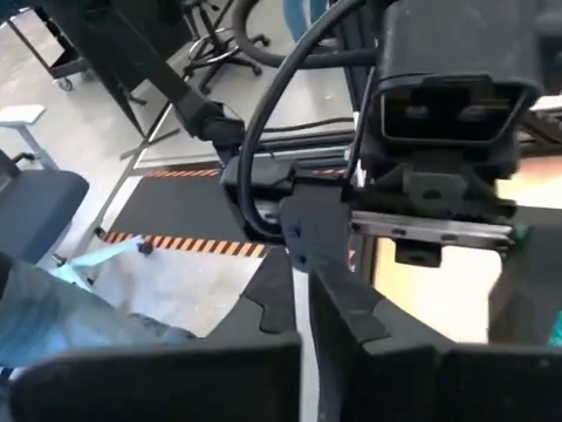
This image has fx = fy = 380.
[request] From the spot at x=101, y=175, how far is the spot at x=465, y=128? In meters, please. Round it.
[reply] 2.41 meters
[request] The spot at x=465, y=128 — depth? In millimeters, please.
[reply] 140 millimeters
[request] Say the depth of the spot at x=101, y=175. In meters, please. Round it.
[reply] 2.25 meters
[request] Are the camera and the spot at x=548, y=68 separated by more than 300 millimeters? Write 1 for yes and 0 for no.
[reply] 0
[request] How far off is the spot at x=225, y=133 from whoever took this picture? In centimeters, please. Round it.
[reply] 63 centimeters
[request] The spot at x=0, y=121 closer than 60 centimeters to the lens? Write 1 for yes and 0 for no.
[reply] 0
